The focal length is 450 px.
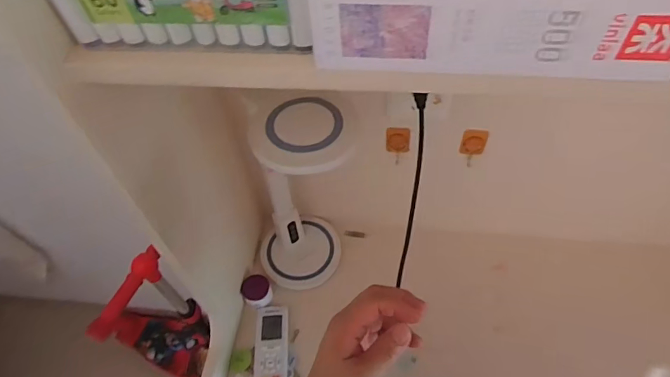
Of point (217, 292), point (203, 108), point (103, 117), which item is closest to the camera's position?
point (103, 117)

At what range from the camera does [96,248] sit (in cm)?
146.3

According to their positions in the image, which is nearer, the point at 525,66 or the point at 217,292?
the point at 525,66

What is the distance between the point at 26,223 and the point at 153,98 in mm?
871

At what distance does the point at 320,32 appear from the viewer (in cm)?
28.2

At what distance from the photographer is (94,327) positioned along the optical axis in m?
0.738

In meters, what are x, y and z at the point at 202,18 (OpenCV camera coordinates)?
(-0.088, -0.113, 0.297)

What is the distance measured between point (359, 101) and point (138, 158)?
40.9 centimetres

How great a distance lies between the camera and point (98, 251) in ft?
4.849

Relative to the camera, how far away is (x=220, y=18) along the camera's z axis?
11.69 inches

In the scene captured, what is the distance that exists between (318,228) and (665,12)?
2.098ft

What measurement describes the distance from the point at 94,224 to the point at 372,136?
101.9 centimetres

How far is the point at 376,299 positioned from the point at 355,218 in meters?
0.434

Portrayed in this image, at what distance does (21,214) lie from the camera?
3.455 ft

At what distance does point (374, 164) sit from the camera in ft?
2.592

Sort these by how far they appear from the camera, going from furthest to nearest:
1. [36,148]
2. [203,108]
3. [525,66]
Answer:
[36,148] → [203,108] → [525,66]

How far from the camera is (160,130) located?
0.471m

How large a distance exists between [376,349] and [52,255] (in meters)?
1.248

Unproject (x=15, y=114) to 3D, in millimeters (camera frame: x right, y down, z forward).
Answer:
(-665, -154, 933)

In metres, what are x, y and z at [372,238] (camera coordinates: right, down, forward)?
(0.068, 0.092, 0.824)

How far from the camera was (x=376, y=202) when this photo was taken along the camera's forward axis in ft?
2.673

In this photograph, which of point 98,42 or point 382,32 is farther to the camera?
point 98,42

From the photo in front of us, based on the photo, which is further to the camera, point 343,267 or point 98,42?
point 343,267
